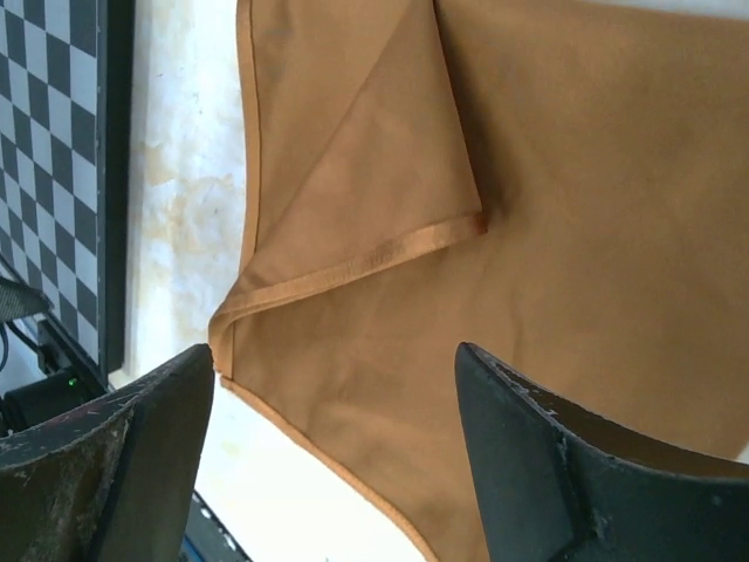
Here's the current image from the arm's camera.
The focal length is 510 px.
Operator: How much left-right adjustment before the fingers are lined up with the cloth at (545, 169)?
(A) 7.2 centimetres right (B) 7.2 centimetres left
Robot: A
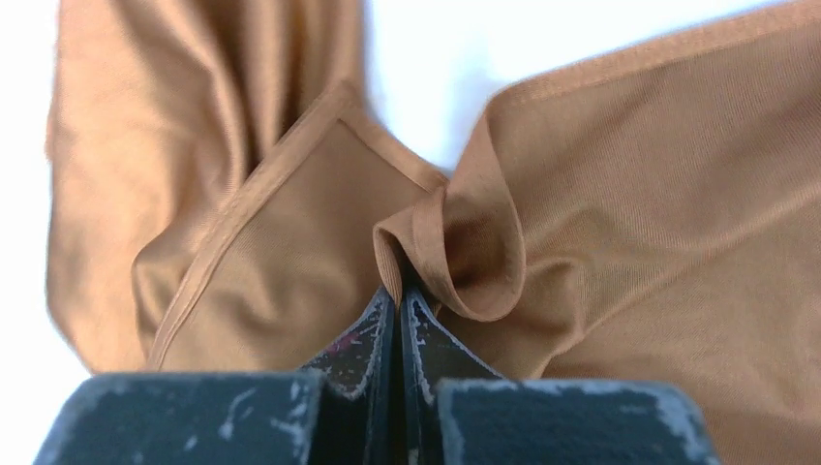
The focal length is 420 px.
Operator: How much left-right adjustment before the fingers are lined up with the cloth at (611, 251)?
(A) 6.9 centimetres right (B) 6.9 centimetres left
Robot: A
